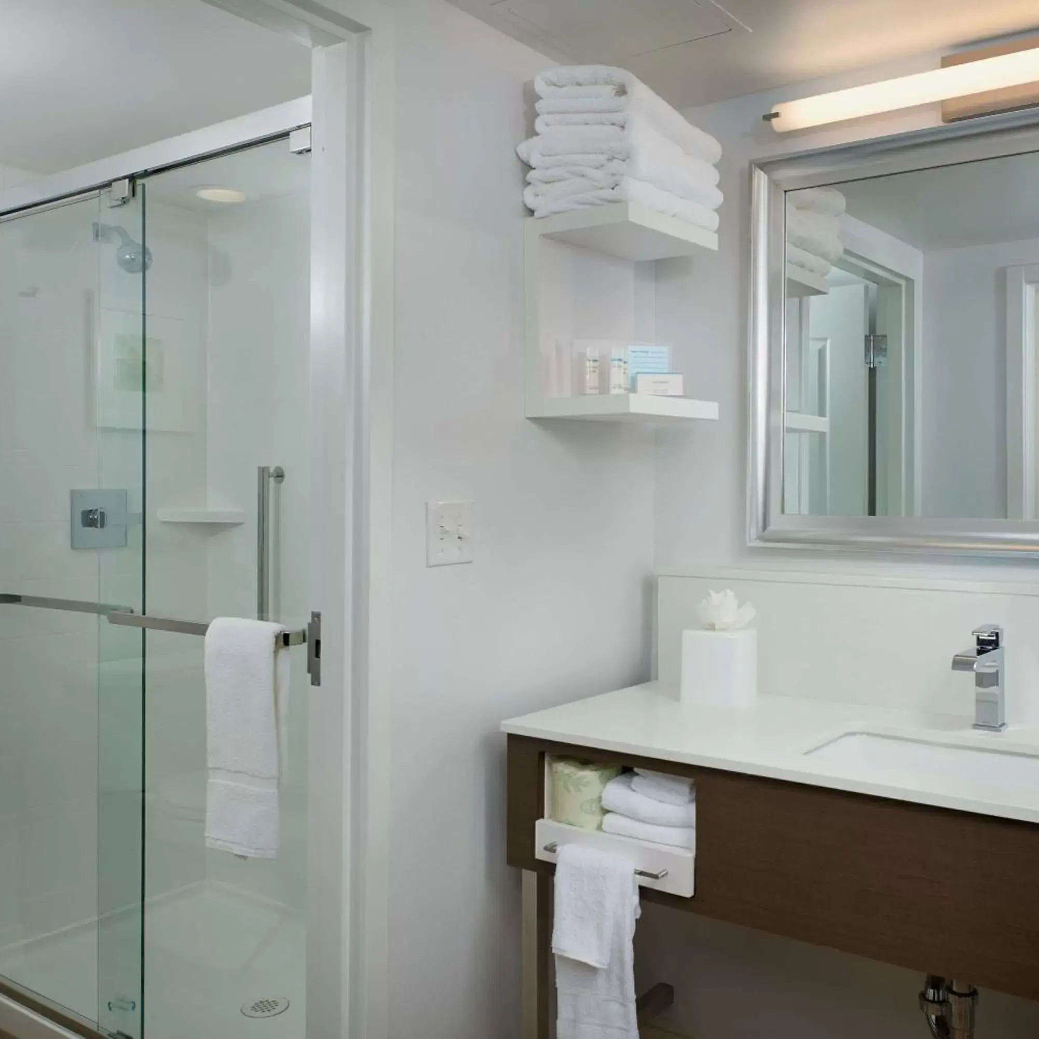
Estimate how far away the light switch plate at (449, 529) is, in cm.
184.3
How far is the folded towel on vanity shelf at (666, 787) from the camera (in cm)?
174.6
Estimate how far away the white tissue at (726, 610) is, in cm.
201.8
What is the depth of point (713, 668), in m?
1.997
